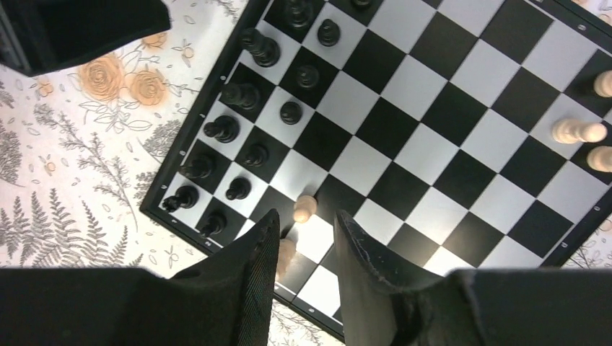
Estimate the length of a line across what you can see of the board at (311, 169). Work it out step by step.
Physical span ≈ 30.2 cm
Edges: (160, 169), (590, 169)
Apparent span = 590 - 160 = 430 px
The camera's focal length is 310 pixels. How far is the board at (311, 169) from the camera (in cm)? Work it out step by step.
Distance = focal length × physical span / apparent span = 310 × 30.2 / 430 = 21.8 cm
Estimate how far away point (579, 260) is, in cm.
23.1
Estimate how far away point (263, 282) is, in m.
0.092
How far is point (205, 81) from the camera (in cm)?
22.3
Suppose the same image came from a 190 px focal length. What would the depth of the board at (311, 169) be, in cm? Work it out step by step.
Distance = focal length × physical span / apparent span = 190 × 30.2 / 430 = 13.3 cm
